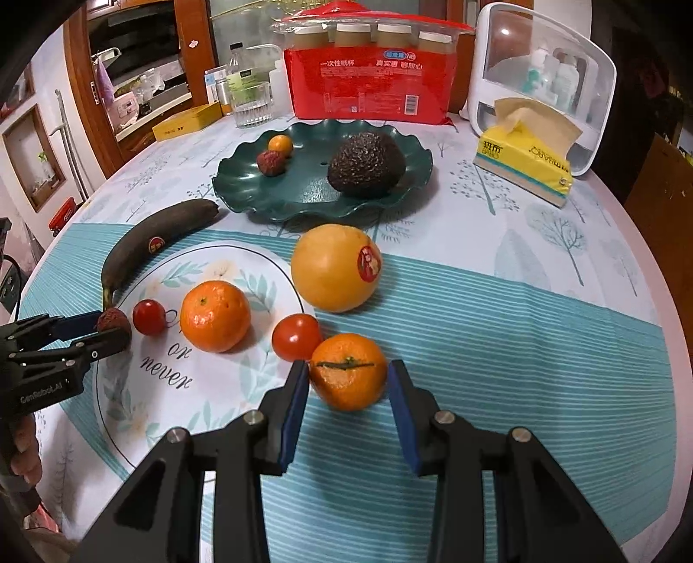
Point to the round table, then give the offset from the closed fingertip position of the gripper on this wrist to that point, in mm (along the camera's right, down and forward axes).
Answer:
(520, 269), offset (146, -61, 61)

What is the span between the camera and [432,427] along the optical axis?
0.244ft

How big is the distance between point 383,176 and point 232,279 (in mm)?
148

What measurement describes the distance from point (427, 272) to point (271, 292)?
11.4 cm

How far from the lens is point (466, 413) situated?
5.11 inches

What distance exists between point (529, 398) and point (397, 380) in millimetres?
103

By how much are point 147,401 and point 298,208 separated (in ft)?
0.66

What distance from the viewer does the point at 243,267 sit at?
197mm

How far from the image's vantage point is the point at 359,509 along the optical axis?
0.340 ft

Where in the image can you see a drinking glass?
[253, 105]

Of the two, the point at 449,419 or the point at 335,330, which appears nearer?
the point at 449,419

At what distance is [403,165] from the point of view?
0.685ft

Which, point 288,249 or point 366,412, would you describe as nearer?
point 366,412

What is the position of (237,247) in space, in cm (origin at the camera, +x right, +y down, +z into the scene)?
(-9.5, -4.4, 21.1)

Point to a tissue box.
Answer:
[526, 166]

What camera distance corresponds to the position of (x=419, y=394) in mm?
93

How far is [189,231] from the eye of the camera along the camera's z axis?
0.23 metres

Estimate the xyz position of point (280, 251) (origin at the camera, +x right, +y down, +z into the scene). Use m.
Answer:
(-0.054, -0.037, 0.205)

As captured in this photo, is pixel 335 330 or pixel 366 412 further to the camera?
pixel 335 330

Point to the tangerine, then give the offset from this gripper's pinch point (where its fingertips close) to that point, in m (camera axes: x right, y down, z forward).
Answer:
(349, 371), offset (0.000, -0.003, -0.011)

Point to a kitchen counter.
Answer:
(154, 113)

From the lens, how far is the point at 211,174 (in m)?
0.30
